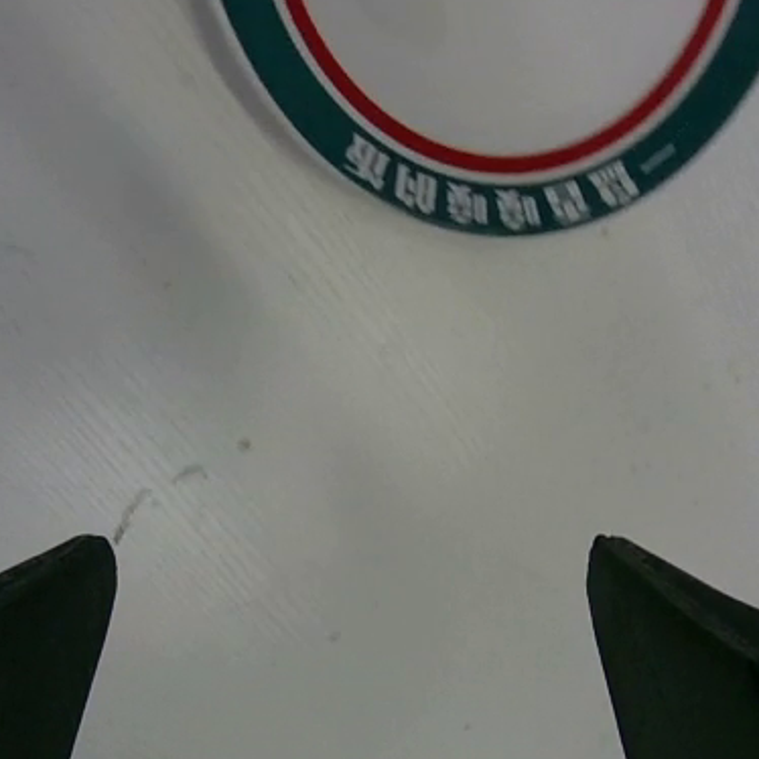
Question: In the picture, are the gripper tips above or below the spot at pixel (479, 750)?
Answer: The gripper tips appear above the spot at pixel (479, 750) in the picture.

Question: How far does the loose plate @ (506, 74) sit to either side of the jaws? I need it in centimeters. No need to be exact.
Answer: Just about 5 centimeters right.

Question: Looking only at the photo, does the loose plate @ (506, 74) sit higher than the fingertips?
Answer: Yes.

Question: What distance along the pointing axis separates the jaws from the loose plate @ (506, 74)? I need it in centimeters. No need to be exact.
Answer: 18 centimeters more.

